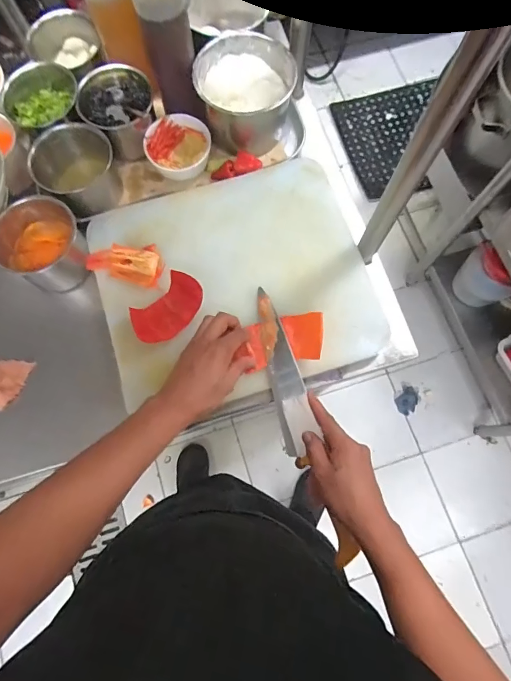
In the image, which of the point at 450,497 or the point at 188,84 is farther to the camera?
the point at 450,497

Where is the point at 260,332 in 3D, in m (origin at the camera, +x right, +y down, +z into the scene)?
(0.007, -0.012, 0.560)

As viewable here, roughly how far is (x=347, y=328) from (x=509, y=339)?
0.853 meters

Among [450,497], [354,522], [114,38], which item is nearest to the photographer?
[354,522]

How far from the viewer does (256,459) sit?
4.464 ft

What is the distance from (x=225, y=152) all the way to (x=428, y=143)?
1.224 feet

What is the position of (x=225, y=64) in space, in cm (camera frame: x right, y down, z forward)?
(-4.8, -44.5, 62.7)

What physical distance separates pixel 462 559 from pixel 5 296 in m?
1.477

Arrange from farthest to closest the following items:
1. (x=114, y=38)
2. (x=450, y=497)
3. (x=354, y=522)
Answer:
(x=450, y=497) → (x=114, y=38) → (x=354, y=522)

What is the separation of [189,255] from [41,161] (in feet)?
0.817

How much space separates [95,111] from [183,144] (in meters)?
0.140

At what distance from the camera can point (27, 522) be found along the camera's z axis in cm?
33.0

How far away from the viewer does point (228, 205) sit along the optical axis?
0.610 m

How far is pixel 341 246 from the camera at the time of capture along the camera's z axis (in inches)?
23.05

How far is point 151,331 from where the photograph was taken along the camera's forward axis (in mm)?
542

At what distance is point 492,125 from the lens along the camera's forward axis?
0.961 metres

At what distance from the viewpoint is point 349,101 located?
1615 mm

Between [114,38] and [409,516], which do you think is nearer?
[114,38]

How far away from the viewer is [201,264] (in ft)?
1.976

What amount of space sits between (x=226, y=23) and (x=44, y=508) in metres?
0.837

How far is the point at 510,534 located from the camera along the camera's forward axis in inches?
50.11

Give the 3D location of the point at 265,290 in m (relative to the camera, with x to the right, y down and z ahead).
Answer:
(0.016, -0.076, 0.592)

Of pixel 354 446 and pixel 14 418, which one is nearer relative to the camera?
pixel 354 446
